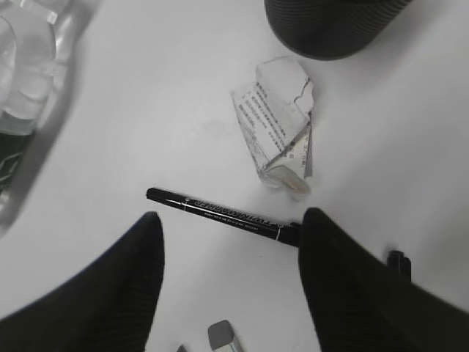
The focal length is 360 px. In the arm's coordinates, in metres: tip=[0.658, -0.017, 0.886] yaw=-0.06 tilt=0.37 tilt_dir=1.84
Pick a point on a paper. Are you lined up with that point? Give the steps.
Paper: pixel (278, 125)
Spot straight below the gripper: (251, 186)
Offset right in the picture ≈ 0.018 m
Offset up in the picture ≈ 0.040 m
Picture right, in the arm's axes = (cos(yaw), sin(yaw)) = (cos(-0.06), sin(-0.06)) = (0.998, -0.060)
Picture up, in the arm's axes = (-sin(yaw), cos(yaw)) = (0.060, 0.998)
Move = offset right × picture right + offset up × picture up = 0.018 × (0.998, -0.060) + 0.040 × (0.060, 0.998) = (0.020, 0.039) m
Goal = tip + move = (0.658, -0.017) + (0.020, 0.039) = (0.678, 0.022) m
Length of the move = √(0.020² + 0.039²) = 0.044 m
Lined up (within 0.02 m)? 0.044 ≥ 0.02, so no
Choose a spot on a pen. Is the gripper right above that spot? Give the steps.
Pen: pixel (220, 213)
Spot straight below the gripper: (251, 186)
Offset right in the picture ≈ -0.019 m
Offset up in the picture ≈ -0.016 m
Picture right, in the arm's axes = (cos(yaw), sin(yaw)) = (cos(-0.06), sin(-0.06)) = (0.998, -0.060)
Picture up, in the arm's axes = (-sin(yaw), cos(yaw)) = (0.060, 0.998)
Move = offset right × picture right + offset up × picture up = -0.019 × (0.998, -0.060) + (-0.016) × (0.060, 0.998) = (-0.020, -0.015) m
Goal = tip + move = (0.658, -0.017) + (-0.020, -0.015) = (0.638, -0.032) m
Length of the move = √((-0.020)² + (-0.015)²) = 0.025 m
Lined up (within 0.02 m)? 0.025 ≥ 0.02, so no
